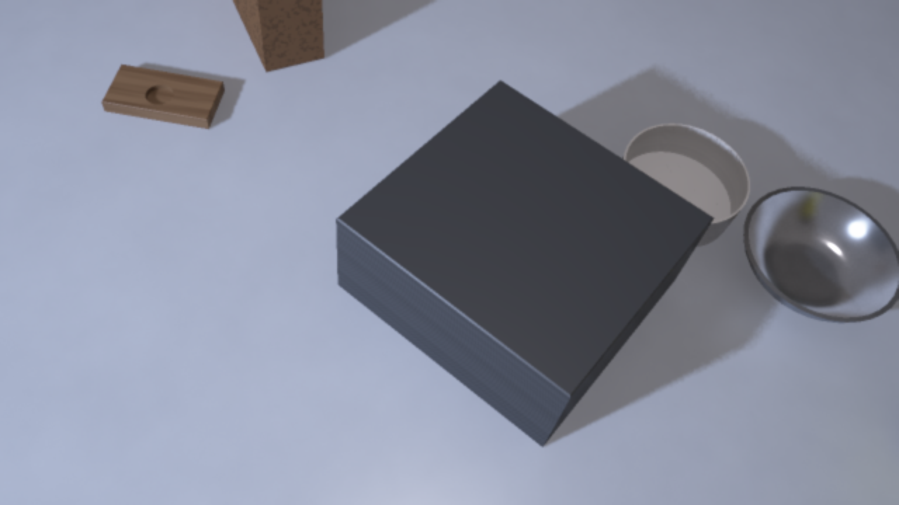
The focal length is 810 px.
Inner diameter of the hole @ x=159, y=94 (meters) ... 0.017
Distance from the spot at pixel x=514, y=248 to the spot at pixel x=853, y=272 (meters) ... 0.226
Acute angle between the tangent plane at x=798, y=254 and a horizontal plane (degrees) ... 0
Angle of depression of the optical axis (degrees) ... 56
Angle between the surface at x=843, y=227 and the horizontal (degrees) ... 52
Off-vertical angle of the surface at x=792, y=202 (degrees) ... 30
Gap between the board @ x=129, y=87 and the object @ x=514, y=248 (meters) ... 0.136
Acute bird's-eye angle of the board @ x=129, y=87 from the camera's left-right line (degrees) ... 8
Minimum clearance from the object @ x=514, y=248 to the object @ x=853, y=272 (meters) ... 0.035
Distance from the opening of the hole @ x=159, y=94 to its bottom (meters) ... 0.004
